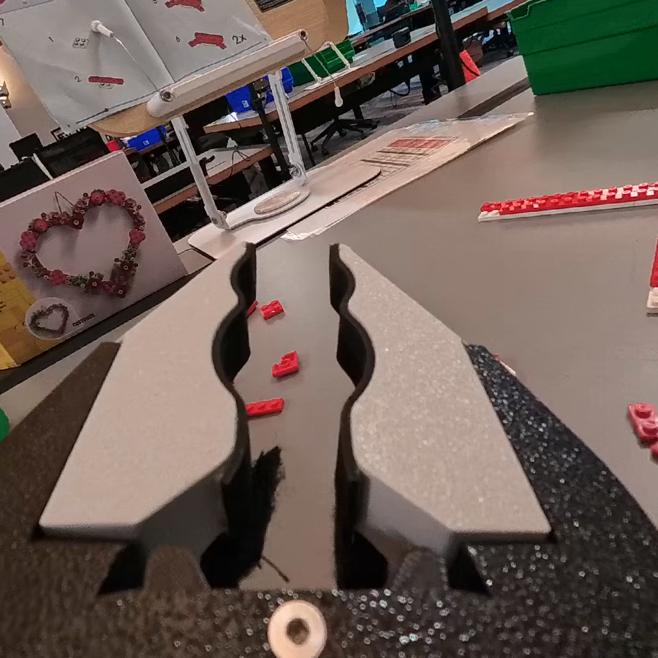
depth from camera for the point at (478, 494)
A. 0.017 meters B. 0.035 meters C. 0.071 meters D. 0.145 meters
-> C
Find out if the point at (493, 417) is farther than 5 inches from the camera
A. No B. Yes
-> A
